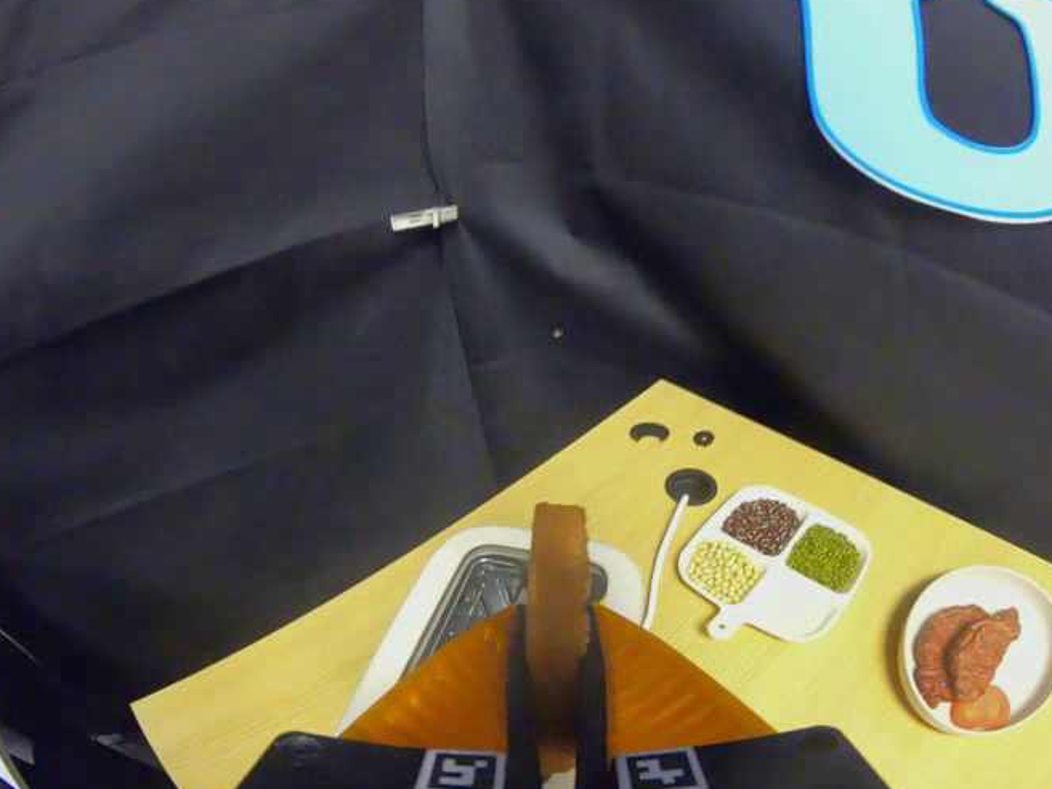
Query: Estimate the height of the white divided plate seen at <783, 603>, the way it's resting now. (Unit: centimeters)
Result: 1.7 centimetres
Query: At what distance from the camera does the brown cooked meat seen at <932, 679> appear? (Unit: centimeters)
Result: 29.1 centimetres
